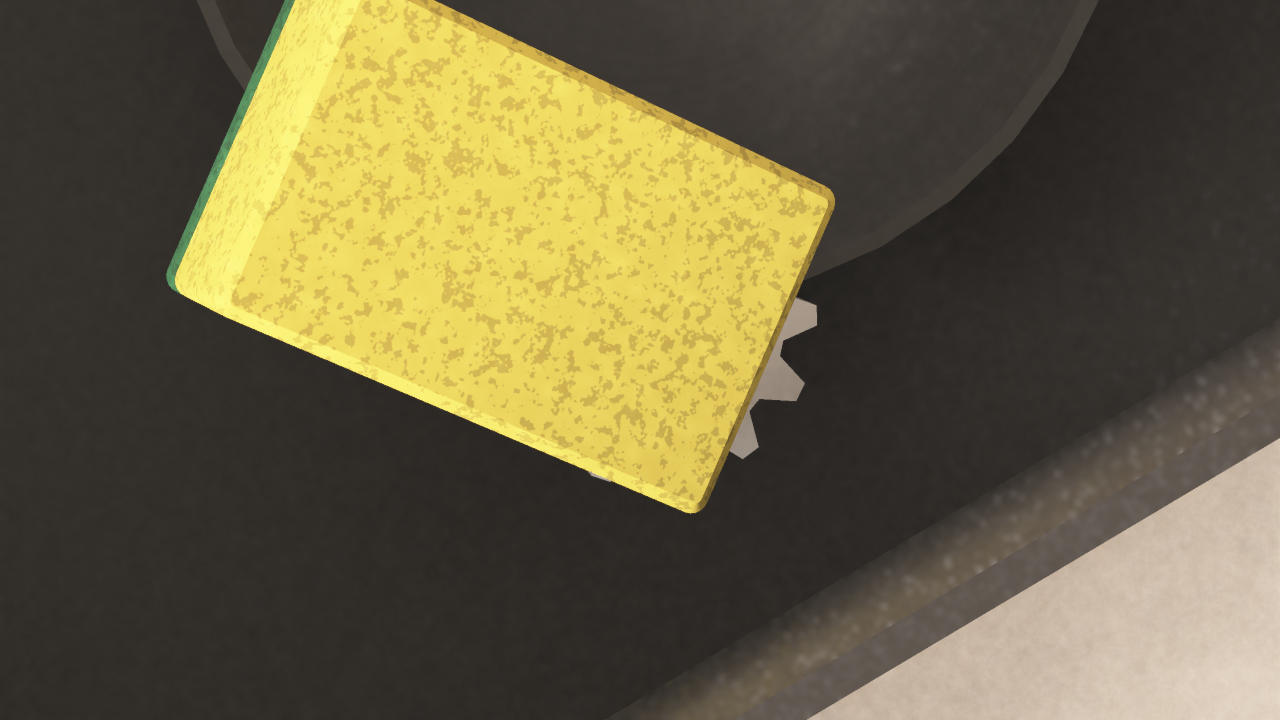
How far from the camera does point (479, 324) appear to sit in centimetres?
51.8

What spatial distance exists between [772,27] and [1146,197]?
81 mm

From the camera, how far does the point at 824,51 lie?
0.642m

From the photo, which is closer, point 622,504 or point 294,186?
point 294,186

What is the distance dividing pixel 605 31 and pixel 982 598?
0.202 meters

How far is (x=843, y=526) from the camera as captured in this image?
0.646 meters

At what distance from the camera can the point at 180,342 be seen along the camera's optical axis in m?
0.647

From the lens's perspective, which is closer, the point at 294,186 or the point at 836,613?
the point at 294,186

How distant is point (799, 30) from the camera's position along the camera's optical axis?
64.4cm

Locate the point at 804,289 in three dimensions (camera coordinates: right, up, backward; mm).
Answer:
(32, 14, -648)

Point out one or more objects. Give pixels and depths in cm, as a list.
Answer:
- sponge [503, 239]: 51.8 cm

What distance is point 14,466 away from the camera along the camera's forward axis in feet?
2.121

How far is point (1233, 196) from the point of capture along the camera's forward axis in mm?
648

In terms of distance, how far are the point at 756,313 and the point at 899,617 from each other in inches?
2.76

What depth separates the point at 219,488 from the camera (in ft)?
2.121

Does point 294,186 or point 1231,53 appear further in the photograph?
point 1231,53

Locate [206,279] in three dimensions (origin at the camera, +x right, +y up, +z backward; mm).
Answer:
(-68, 13, -514)

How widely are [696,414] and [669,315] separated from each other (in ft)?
0.056
